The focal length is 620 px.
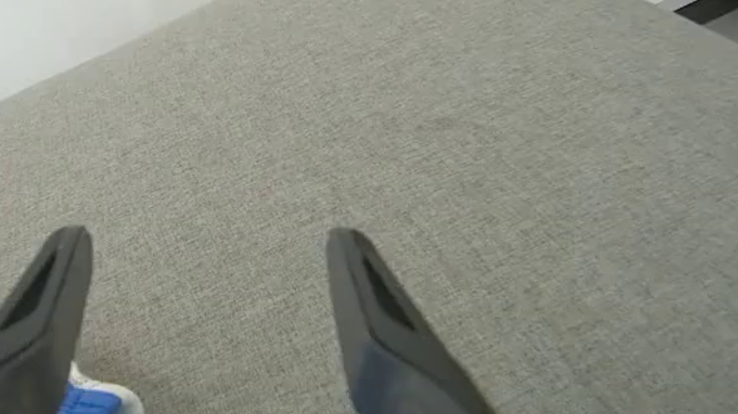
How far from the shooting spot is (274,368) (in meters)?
0.214

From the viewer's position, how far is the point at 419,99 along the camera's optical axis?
30.3 cm

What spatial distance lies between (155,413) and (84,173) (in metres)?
0.146

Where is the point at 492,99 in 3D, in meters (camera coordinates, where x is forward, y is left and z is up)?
(0.297, -0.053, 0.049)

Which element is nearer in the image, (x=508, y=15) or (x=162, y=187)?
(x=162, y=187)

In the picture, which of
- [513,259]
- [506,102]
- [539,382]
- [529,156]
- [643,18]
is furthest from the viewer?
[643,18]

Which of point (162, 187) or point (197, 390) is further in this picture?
point (162, 187)

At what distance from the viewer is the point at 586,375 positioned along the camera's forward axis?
0.208m

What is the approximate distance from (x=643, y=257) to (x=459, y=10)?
0.591 feet

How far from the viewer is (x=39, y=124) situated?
347 millimetres

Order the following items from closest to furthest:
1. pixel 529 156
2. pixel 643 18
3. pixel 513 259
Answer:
1. pixel 513 259
2. pixel 529 156
3. pixel 643 18

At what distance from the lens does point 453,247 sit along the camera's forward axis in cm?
24.1

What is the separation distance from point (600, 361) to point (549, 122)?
10.9 cm

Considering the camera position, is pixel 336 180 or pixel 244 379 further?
pixel 336 180

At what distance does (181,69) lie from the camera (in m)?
0.358

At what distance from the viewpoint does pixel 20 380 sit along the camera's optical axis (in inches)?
2.80

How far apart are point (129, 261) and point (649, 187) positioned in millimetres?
201

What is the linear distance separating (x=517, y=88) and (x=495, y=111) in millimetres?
19

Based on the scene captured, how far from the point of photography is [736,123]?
0.276 metres

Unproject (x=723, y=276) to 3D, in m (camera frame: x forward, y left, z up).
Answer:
(0.228, -0.109, -0.021)

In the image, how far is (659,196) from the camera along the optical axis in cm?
25.2

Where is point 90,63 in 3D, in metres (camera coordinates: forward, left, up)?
(0.401, 0.192, 0.101)

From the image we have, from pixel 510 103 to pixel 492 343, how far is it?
0.120 metres
